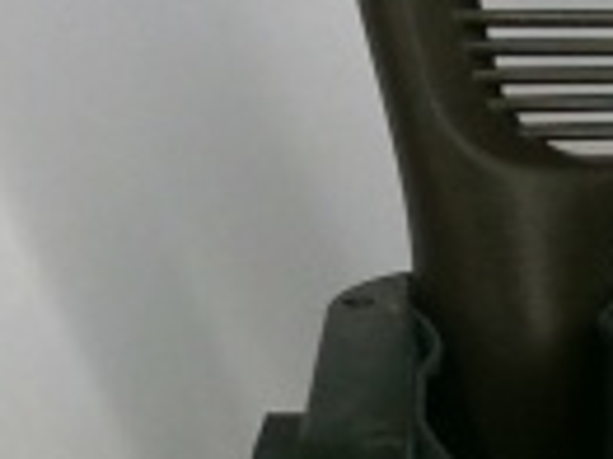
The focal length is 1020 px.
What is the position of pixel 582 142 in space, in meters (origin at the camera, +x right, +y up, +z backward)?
(0.025, 0.008, -0.091)

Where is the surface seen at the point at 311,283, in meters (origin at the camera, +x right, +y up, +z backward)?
(0.001, -0.010, -0.181)

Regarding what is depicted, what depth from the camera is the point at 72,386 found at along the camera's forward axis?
0.573ft

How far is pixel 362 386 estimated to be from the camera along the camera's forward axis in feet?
0.269

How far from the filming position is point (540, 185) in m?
0.090

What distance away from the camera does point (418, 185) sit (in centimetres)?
9.3

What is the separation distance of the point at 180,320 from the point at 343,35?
0.200 ft

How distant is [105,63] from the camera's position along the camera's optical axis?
18.9 centimetres

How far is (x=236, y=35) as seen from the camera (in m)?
0.191

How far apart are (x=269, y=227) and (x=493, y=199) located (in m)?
0.096

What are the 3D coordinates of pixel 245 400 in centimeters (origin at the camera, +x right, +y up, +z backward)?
(-1.0, -2.9, -17.5)

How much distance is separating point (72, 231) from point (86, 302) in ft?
0.041

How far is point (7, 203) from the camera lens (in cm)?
18.1

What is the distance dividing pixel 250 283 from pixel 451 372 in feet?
0.297

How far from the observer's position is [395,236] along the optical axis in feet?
0.603

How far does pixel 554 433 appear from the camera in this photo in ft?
0.297
